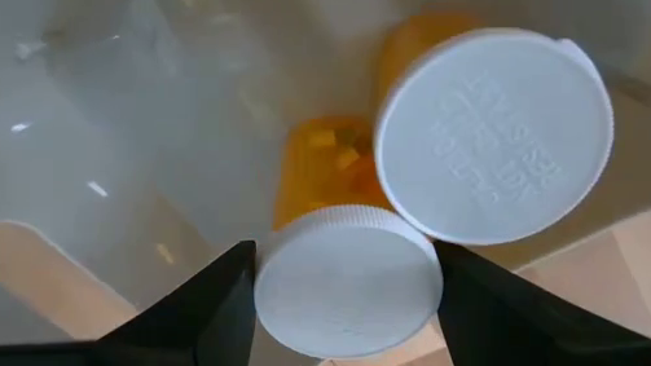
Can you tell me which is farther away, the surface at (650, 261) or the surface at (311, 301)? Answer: surface at (650, 261)
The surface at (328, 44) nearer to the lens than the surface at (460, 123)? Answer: no
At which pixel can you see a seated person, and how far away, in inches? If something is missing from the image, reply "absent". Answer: absent
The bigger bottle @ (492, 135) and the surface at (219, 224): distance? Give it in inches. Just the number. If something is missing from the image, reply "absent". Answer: 5.0
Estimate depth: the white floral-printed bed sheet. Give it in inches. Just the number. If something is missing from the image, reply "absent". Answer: absent
